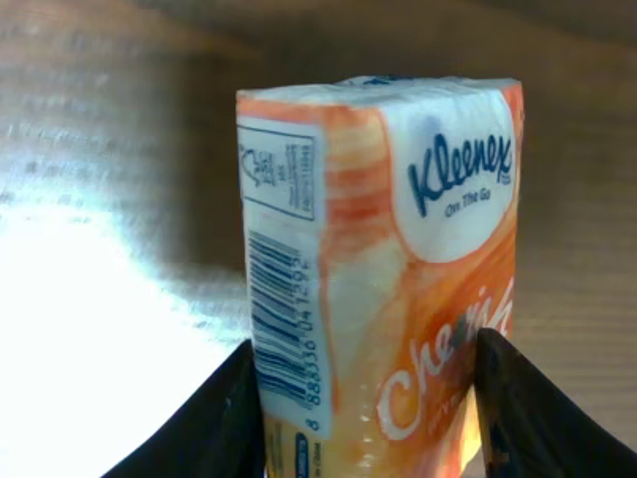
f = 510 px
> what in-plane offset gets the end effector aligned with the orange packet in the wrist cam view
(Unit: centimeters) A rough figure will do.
right: 0 cm, up: 5 cm
